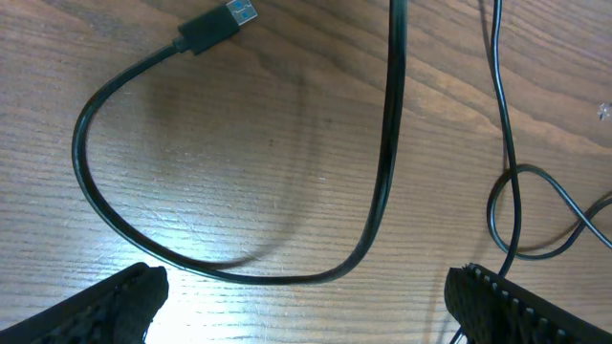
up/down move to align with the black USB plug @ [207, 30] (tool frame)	0.068 m up.
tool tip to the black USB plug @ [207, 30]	0.134 m.
